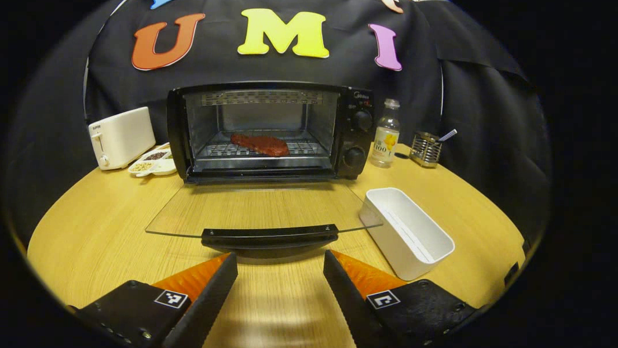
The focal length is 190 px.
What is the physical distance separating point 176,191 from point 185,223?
0.110 meters

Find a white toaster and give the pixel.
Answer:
(121,136)

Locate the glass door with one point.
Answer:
(257,211)

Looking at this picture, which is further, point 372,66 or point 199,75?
point 372,66

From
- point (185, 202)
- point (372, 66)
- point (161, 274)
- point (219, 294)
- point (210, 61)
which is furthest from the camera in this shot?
point (372, 66)

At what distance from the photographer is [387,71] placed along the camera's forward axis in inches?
25.83

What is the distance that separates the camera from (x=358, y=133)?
29.8 cm

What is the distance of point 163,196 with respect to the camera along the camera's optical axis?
26.0 cm

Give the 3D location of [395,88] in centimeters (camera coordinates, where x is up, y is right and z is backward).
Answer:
(44.0, 41.3, -69.9)

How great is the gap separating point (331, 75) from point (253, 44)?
31.7cm

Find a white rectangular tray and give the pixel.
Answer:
(408, 232)

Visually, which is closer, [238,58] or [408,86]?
[238,58]

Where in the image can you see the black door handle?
(270, 236)

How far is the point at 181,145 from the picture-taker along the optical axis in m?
0.231

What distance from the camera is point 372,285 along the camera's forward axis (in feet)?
0.284

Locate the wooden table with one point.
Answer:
(94, 225)

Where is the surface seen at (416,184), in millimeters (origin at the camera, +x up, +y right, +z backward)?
(-26, 262, -395)

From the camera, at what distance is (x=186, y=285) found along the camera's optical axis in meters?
0.071

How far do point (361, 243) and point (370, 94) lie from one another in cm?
25.3

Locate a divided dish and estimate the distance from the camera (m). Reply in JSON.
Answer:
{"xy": [153, 163], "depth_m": 0.332}

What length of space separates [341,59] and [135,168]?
31.57 inches

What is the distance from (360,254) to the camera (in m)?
0.199

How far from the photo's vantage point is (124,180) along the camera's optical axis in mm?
275
